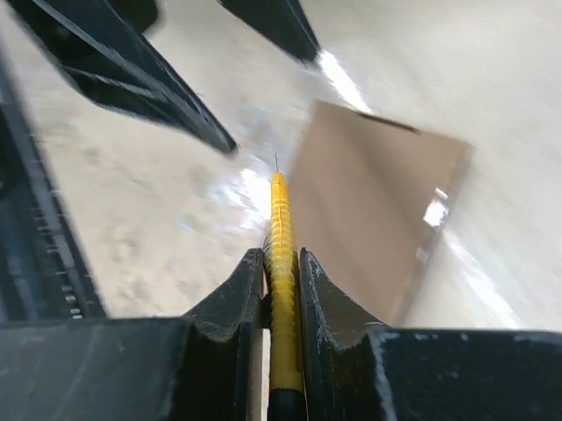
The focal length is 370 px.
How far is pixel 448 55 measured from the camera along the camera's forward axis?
31.3 centimetres

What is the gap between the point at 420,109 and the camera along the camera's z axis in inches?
12.53

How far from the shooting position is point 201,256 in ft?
1.273

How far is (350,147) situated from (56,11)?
226 millimetres

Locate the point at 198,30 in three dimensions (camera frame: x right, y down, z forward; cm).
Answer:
(-9.3, -20.4, 41.4)

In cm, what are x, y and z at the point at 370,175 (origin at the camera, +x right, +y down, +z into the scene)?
(7.3, -2.9, 29.6)

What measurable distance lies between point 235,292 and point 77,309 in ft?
1.405

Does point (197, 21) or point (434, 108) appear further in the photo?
point (197, 21)

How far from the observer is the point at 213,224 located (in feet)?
1.266

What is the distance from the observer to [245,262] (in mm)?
126

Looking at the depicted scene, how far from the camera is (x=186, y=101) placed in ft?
0.479

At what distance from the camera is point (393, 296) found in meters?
0.282

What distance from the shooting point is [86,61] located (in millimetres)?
157

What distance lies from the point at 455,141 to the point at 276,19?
0.573ft

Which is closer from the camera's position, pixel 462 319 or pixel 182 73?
pixel 462 319

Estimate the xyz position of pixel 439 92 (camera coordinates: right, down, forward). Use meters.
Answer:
(0.137, -0.102, 0.313)

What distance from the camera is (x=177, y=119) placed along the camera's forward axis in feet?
0.506

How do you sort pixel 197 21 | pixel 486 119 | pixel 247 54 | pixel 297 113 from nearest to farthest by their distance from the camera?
pixel 486 119
pixel 297 113
pixel 247 54
pixel 197 21

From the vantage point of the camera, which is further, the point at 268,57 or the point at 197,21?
the point at 197,21

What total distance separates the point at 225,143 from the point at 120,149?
335mm

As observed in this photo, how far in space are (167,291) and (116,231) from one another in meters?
0.100

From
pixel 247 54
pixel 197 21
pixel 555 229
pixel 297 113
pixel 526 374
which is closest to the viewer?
pixel 526 374

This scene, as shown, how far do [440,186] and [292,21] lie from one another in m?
0.174
